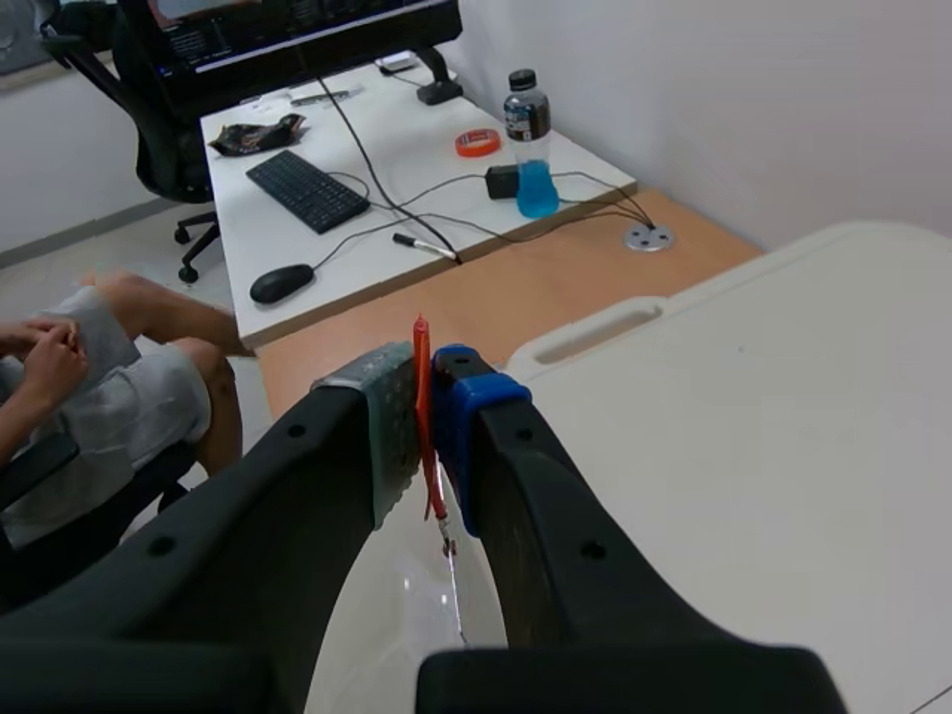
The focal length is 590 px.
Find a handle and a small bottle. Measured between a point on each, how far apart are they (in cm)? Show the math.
Handle: pixel (573, 338), depth ≈ 43.3 cm
Small bottle: pixel (527, 104), depth ≈ 82.7 cm
Gap in the image plane ≈ 34.4 cm
Depth gap = 82.7 - 43.3 = 39.4 cm
Total distance = √(gap in the image plane² + depth gap²) = √(34.4² + 39.4²) = 52.3 cm
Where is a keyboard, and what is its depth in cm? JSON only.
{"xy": [313, 194], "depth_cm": 112.6}
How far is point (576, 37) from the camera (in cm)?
98.3
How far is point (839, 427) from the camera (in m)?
0.337
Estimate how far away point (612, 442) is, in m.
0.356
